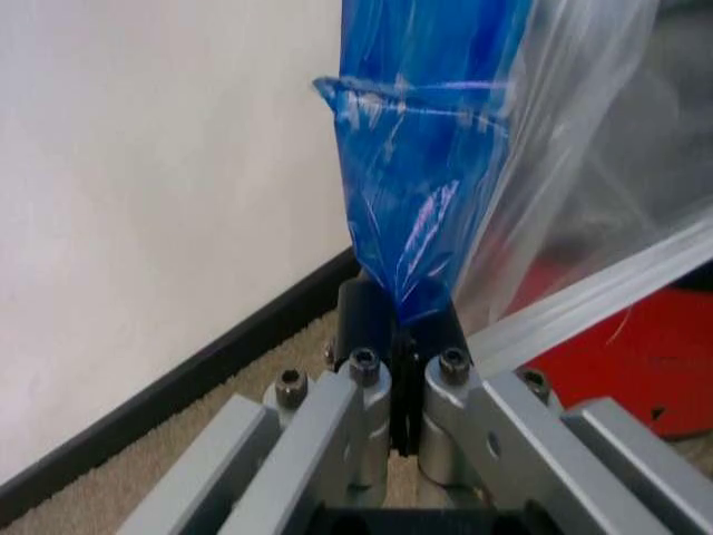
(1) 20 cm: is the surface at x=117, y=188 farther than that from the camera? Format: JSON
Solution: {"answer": true}
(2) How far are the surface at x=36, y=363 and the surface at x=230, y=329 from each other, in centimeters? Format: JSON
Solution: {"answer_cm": 18.1}
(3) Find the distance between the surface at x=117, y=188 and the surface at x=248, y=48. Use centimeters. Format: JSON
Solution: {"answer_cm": 13.2}
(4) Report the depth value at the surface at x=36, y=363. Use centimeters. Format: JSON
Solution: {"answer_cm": 35.1}
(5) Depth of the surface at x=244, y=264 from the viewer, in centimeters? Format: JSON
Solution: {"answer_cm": 35.6}
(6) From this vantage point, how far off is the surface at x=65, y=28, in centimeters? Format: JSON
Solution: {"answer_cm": 21.4}
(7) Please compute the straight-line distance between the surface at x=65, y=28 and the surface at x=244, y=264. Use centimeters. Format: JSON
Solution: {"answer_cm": 18.7}
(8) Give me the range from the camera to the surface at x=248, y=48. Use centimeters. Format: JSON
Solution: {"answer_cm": 24.8}
